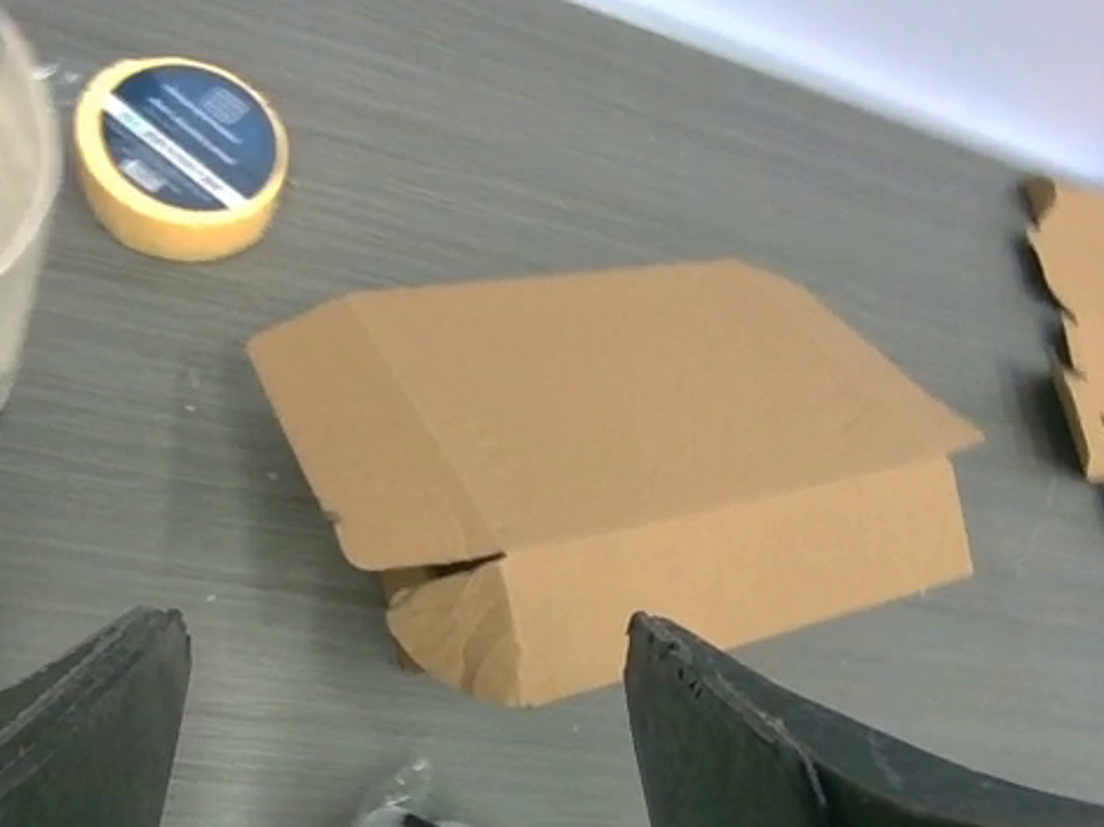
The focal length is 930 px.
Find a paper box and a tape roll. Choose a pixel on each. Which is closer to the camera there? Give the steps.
Paper box: pixel (550, 456), depth ≈ 39.5 cm
Tape roll: pixel (179, 144), depth ≈ 47.8 cm
Comparison: 39.5 < 47.8
Answer: paper box
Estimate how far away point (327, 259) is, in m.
0.53
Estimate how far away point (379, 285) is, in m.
0.54
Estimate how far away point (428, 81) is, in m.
0.60
